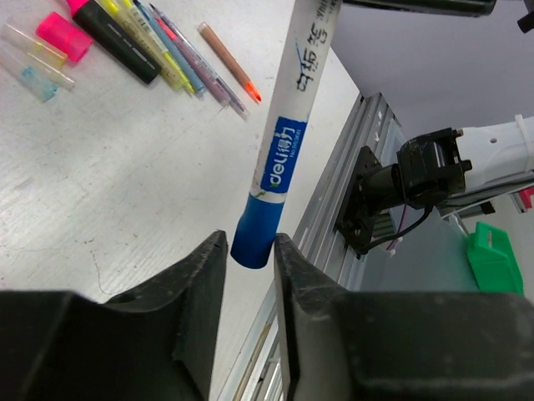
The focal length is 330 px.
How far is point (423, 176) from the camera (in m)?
0.406
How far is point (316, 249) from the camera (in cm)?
40.2
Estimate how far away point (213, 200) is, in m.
0.311
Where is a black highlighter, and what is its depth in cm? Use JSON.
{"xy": [117, 40], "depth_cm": 27.2}
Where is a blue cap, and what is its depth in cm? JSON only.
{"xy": [253, 238], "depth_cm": 13.8}
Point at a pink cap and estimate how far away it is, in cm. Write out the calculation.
Position in the image: (62, 35)
Endpoints: (55, 47), (74, 25)
Span in pixels = √((74 - 55)² + (47 - 25)²) = 29 px
Actual span ≈ 2.3 cm
Depth = focal length · actual span / span in pixels = 330 · 2.3 / 29 = 26.2 cm
